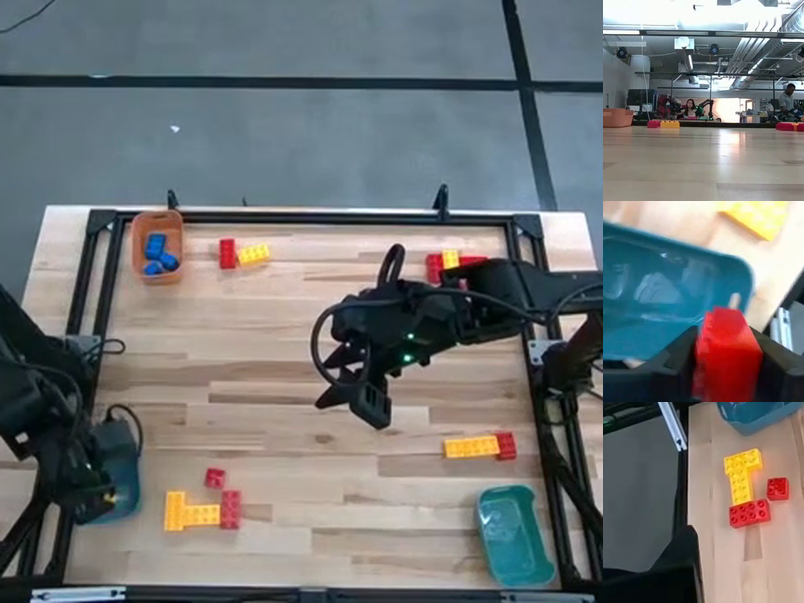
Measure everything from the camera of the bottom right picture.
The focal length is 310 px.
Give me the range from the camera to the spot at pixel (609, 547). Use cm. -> approximately 184.2 centimetres
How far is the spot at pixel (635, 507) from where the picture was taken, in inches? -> approximately 72.9 inches
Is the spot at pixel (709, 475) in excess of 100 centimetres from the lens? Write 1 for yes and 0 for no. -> 0
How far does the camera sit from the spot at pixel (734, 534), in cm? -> approximately 51.1 centimetres
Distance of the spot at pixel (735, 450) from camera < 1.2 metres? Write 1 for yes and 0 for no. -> 1
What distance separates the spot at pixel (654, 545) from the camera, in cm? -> approximately 168.5 centimetres
